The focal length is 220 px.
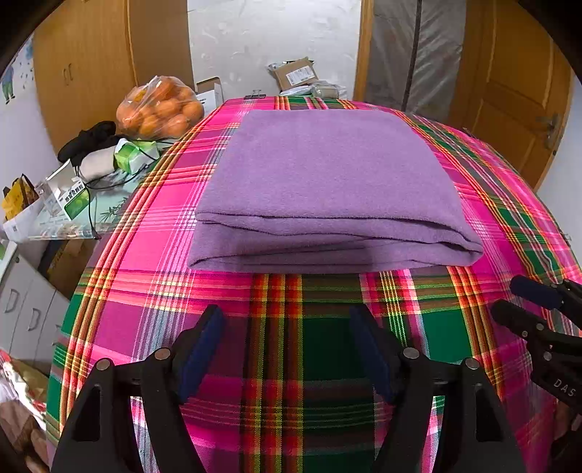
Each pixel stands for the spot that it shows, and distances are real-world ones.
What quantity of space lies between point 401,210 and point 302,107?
0.357 m

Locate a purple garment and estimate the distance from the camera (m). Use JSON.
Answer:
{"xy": [327, 185], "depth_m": 0.140}

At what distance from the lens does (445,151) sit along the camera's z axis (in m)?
0.291

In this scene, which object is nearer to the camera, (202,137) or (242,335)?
(242,335)

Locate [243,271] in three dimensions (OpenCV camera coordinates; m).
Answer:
(-0.029, 0.013, 0.139)

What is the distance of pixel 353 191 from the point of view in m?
0.135

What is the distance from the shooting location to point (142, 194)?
19.5 cm

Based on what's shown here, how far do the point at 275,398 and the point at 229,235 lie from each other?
97mm

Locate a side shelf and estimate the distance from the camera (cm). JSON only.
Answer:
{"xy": [112, 208], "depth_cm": 37.9}

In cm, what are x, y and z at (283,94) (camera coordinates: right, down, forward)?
(-3.0, -75.5, 90.0)

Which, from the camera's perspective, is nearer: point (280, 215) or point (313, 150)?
point (280, 215)

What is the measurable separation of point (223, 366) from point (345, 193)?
4.84 inches

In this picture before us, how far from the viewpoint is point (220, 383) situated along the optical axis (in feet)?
0.319

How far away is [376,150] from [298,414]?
0.194m

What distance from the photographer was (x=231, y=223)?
133mm

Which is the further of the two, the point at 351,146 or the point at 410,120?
the point at 410,120

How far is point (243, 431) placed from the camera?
8.1 centimetres

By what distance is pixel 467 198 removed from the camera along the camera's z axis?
0.668ft

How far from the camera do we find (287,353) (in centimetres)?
10.9

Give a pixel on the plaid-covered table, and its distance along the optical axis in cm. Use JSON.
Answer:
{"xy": [291, 327], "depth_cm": 11.8}

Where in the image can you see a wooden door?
[509,102]
